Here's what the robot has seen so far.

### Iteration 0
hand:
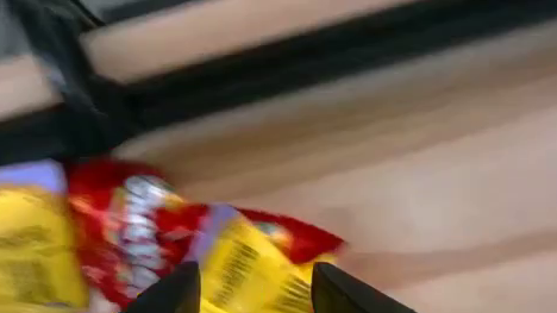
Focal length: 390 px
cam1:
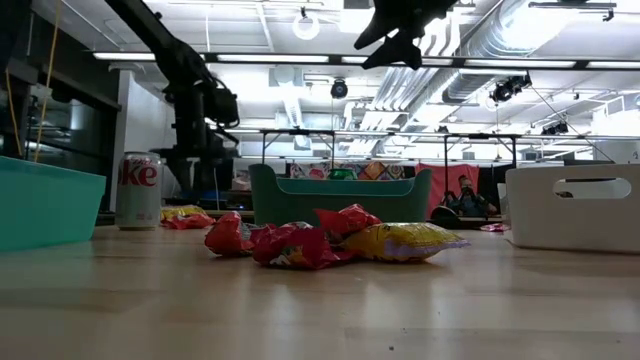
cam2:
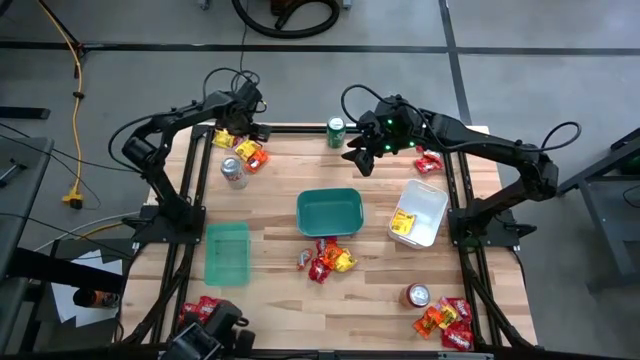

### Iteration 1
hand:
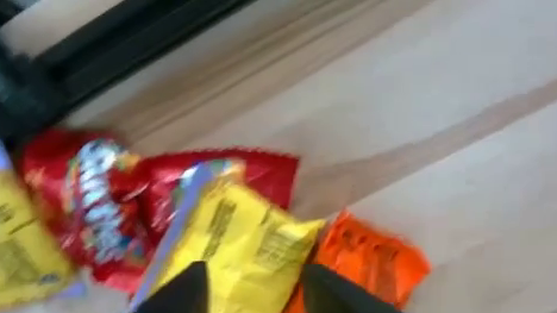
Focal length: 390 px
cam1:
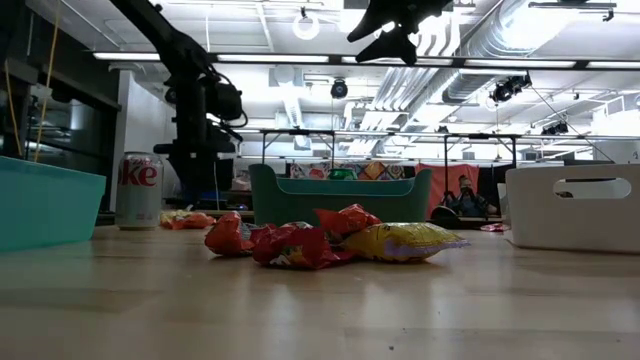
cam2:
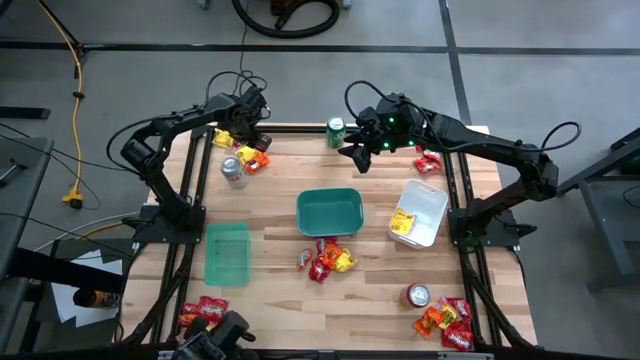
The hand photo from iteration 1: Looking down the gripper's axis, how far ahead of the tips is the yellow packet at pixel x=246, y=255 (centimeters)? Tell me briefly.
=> Around 3.1 cm forward.
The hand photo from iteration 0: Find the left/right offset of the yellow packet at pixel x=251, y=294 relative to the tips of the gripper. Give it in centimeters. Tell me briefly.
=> Approximately 0.1 cm left.
